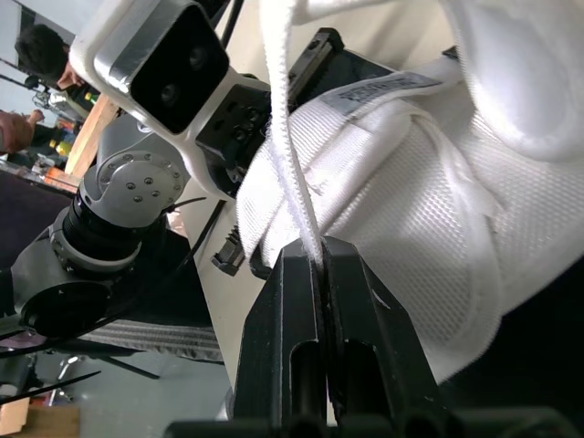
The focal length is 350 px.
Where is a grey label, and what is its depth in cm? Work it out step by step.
Position in the image: (349, 99)
Opposite edges: (330, 106), (421, 75)
Span in the image = √((421 − 330)² + (106 − 75)²) = 96 px
Real span ≈ 3.4 cm
Distance = focal length × real span / span in the image = 350 × 3.4 / 96 = 12.4 cm
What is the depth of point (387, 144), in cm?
10.6
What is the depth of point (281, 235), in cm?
11.9
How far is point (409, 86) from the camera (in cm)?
11.4
